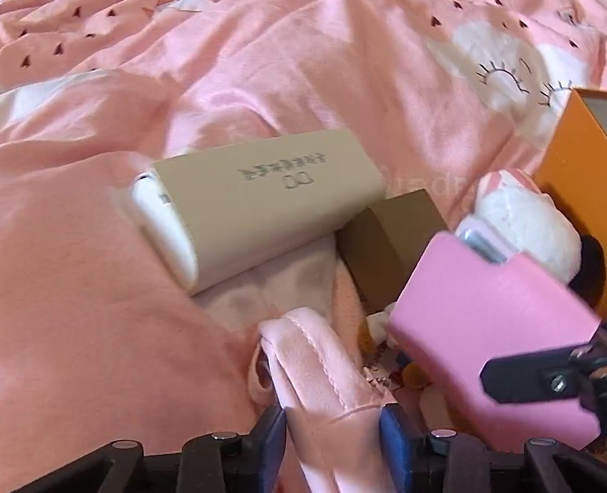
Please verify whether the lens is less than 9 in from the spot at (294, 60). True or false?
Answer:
False.
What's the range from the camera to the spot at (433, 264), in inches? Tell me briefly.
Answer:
Looks like 7.1 in.
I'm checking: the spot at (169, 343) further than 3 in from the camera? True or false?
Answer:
True.
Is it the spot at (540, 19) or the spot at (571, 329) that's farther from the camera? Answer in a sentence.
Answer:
The spot at (540, 19) is deeper.
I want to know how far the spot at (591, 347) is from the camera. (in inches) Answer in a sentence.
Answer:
Its depth is about 4.8 in.
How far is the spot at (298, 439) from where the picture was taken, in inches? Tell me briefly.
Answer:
About 5.4 in from the camera.
